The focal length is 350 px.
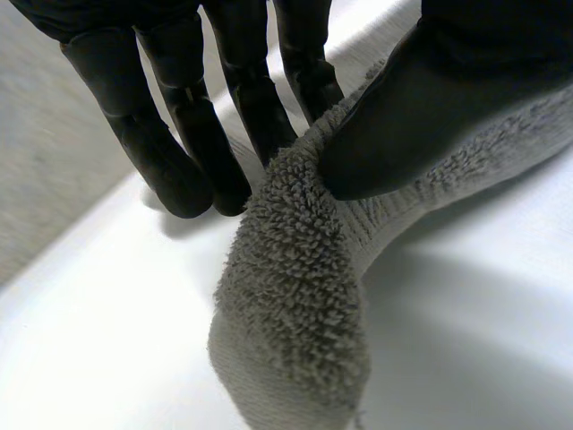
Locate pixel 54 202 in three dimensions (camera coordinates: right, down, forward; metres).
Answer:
(-0.354, -0.024, 0.529)

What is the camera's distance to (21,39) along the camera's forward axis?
0.471 meters

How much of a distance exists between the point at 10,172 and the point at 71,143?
0.288 ft

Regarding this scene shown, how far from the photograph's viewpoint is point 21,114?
487 millimetres

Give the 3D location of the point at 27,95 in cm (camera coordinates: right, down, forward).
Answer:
(-36.4, -17.1, 48.7)

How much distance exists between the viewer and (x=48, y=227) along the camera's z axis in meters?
0.531

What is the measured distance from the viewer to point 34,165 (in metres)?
0.507

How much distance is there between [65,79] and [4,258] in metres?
0.276

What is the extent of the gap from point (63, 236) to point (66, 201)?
5.6 centimetres

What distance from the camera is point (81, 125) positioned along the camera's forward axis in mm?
529

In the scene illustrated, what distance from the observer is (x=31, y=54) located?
0.480 m

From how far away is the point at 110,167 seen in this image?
1.850 ft

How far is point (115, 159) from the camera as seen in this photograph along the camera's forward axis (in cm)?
56.5

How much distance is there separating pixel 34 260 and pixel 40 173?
129mm

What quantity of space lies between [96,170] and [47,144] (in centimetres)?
7.3

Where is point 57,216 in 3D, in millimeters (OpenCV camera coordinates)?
(-352, -3, 535)

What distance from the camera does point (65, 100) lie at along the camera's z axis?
1.682ft
